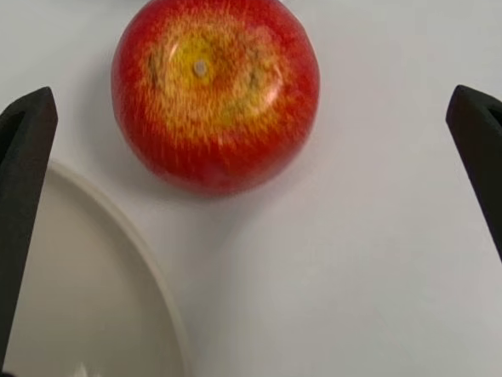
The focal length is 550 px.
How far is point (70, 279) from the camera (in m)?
0.214
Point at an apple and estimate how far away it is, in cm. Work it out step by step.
Position in the image: (217, 87)
Edge pixels: (112, 89), (318, 89)
Span in the image = 318 - 112 = 206 px
Actual span ≈ 7.0 cm
Depth = focal length · actual span / span in the image = 550 · 7.0 / 206 = 18.7 cm
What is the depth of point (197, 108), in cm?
17.3
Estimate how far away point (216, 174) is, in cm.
18.1
